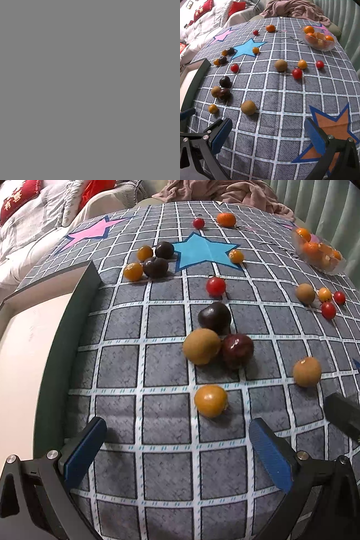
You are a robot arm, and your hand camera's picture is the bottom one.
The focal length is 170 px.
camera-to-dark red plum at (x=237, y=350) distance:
0.114 m
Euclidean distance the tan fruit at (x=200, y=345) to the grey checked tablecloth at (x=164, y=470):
0.090 m
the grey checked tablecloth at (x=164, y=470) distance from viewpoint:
0.099 m
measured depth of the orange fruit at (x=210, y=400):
0.103 m
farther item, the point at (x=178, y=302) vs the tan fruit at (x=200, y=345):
the point at (x=178, y=302)
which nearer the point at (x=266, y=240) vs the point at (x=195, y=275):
the point at (x=195, y=275)
